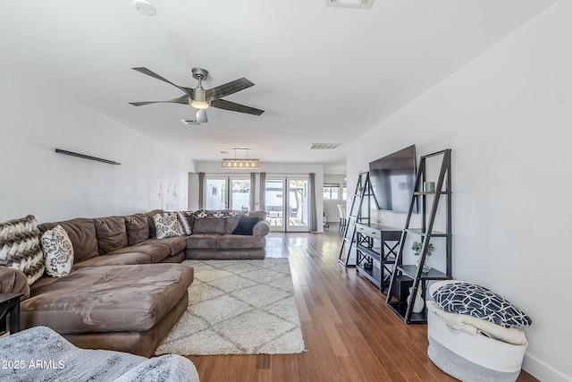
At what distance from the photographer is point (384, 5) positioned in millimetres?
1646

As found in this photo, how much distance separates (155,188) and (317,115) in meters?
4.29

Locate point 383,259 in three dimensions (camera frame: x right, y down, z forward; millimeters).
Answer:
(1310, 922, 3379)

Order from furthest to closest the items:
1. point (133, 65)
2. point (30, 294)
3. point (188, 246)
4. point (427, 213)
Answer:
point (188, 246), point (427, 213), point (133, 65), point (30, 294)

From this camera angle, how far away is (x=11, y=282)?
176cm

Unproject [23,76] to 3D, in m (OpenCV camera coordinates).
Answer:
(-2.78, -1.21, 2.68)

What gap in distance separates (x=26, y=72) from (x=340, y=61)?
321cm

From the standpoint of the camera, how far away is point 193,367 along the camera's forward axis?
937mm

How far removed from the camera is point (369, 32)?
6.30 ft

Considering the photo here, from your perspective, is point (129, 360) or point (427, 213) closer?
point (129, 360)

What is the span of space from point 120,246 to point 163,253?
1.96ft

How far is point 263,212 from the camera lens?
586 cm

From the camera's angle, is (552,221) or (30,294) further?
(30,294)

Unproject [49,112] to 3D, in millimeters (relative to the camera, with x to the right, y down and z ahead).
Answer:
(-2825, -940, 3016)

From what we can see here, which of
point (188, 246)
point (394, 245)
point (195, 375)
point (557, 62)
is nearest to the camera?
point (195, 375)

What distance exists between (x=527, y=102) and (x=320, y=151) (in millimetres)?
5057

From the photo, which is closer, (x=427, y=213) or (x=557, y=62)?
(x=557, y=62)

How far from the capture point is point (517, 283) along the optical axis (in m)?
1.87

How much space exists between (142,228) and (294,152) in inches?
163

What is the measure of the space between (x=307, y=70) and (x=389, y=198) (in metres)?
2.26

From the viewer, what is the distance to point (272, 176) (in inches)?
353

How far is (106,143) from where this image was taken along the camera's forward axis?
4.08 meters

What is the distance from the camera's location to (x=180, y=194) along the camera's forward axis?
767 centimetres
